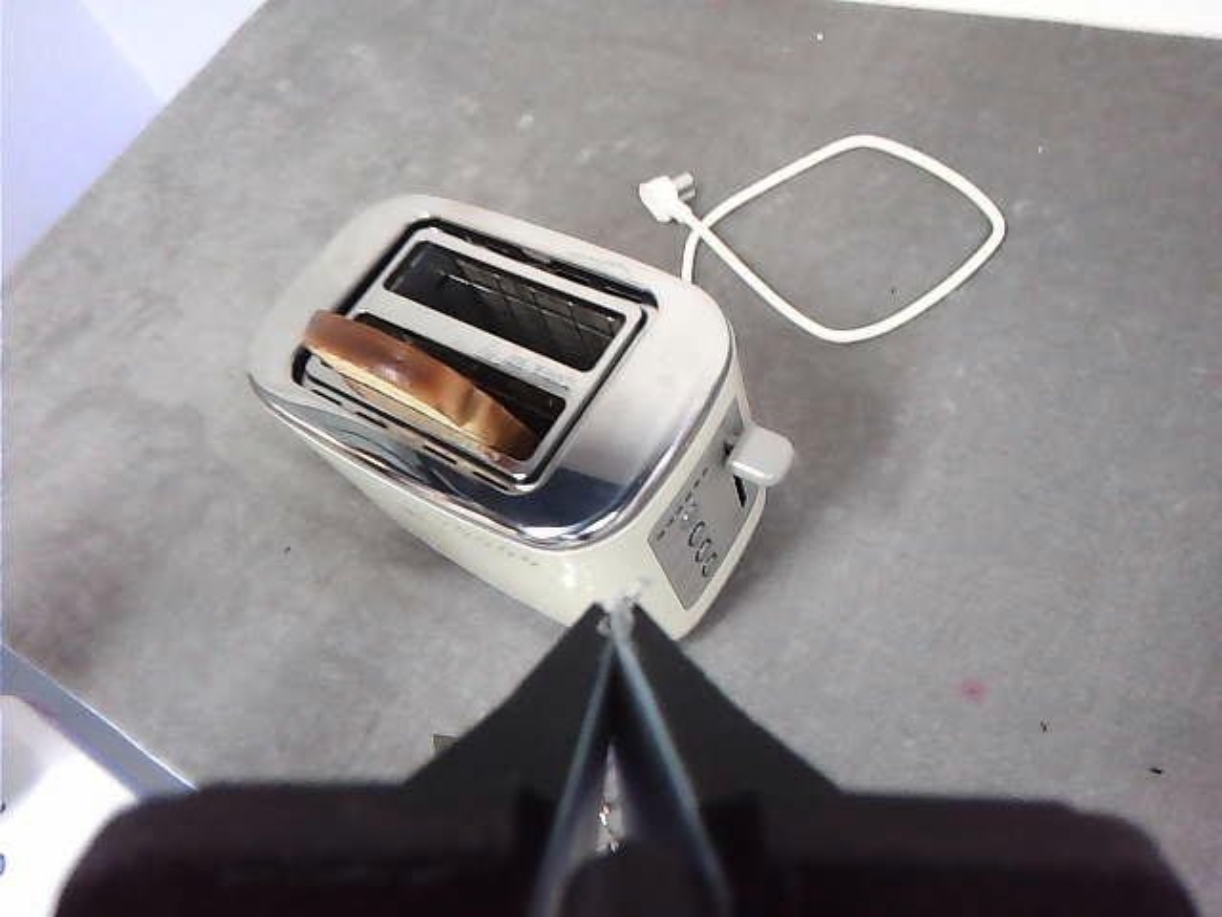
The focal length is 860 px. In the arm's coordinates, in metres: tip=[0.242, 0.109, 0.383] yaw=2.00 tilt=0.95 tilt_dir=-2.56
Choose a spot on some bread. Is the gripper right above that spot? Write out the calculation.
Bread: pixel (424, 386)
Going straight down, the gripper lands at: (772, 888)
Gap right in the picture: about -0.114 m
Gap up in the picture: about 0.162 m
Picture right, in the arm's axes = (cos(yaw), sin(yaw)) = (cos(2.00), sin(2.00)) = (-0.416, 0.909)
Picture up, in the arm's axes = (-sin(yaw), cos(yaw)) = (-0.909, -0.416)
Move = gap right * picture right + gap up * picture up = -0.114 * (-0.416, 0.909) + 0.162 * (-0.909, -0.416) = (-0.100, -0.171) m
New position = tip + move = (0.242, 0.109) + (-0.100, -0.171) = (0.142, -0.062) m
Distance to move = sqrt((-0.100)^2 + (-0.171)^2) = 0.198 m
Lined up (within 0.02 m)? 0.198 >= 0.02, so no
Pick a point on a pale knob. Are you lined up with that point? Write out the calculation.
Pale knob: pixel (758, 455)
Going straight down, the gripper lands at: (772, 888)
Gap right in the picture: about 0.017 m
Gap up in the picture: about 0.168 m
Picture right, in the arm's axes = (cos(yaw), sin(yaw)) = (cos(2.00), sin(2.00)) = (-0.416, 0.909)
Picture up, in the arm's axes = (-sin(yaw), cos(yaw)) = (-0.909, -0.416)
Move = gap right * picture right + gap up * picture up = 0.017 * (-0.416, 0.909) + 0.168 * (-0.909, -0.416) = (-0.160, -0.054) m
New position = tip + move = (0.242, 0.109) + (-0.160, -0.054) = (0.082, 0.055) m
Distance to move = sqrt((-0.160)^2 + (-0.054)^2) = 0.169 m
Lined up (within 0.02 m)? 0.169 >= 0.02, so no
